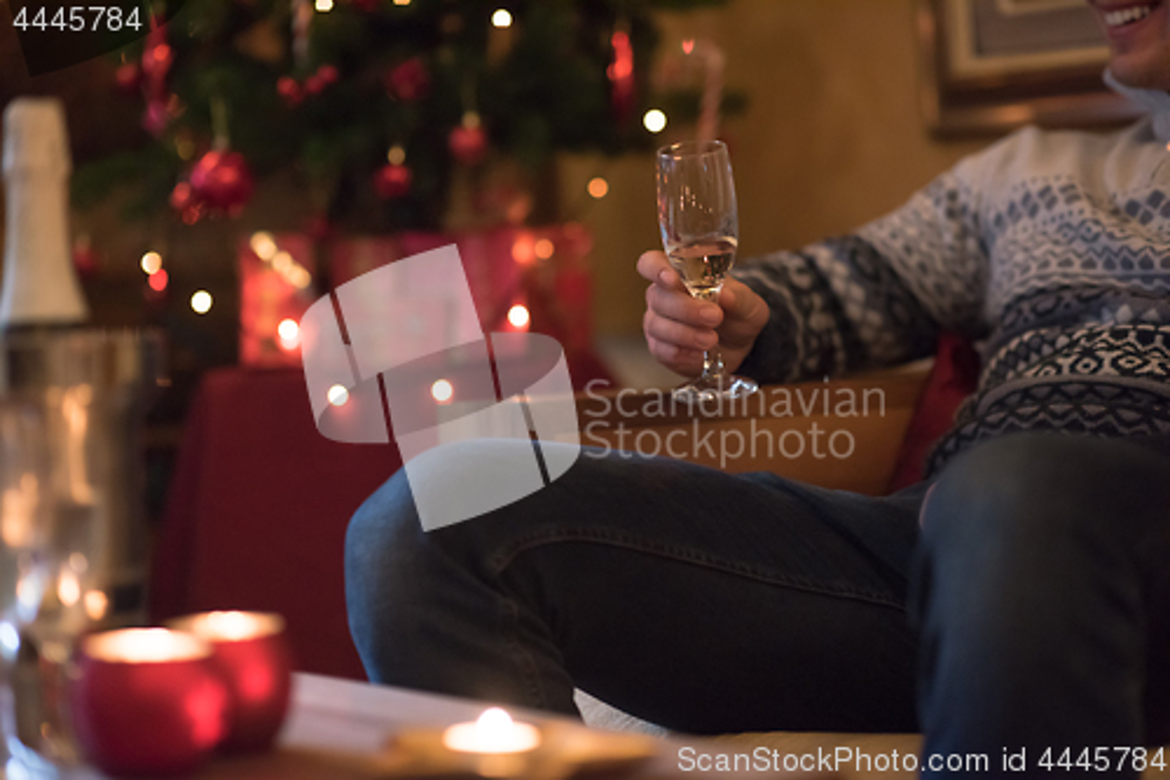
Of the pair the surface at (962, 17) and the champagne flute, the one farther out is the surface at (962, 17).
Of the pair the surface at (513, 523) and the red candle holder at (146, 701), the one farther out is the surface at (513, 523).
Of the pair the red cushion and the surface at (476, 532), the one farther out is the red cushion.
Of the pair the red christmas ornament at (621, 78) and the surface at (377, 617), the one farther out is the red christmas ornament at (621, 78).
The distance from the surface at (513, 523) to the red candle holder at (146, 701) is one foot.
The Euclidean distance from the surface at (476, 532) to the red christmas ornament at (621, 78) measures four feet.
